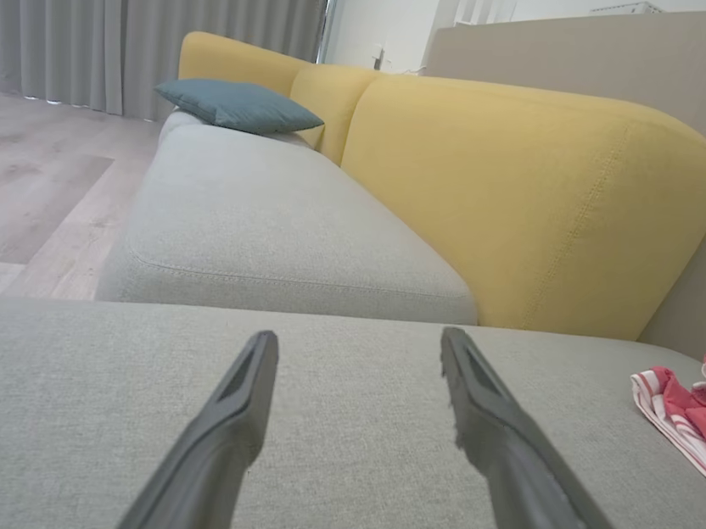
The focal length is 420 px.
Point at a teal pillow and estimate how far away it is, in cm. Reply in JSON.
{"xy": [241, 107], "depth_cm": 145.2}
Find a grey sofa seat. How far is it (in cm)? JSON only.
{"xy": [7, 405], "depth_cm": 21.9}
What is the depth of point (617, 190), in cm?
57.5
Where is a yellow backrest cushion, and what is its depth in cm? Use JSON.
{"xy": [550, 185], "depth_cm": 62.7}
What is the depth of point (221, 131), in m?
1.289
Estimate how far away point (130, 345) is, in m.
0.291
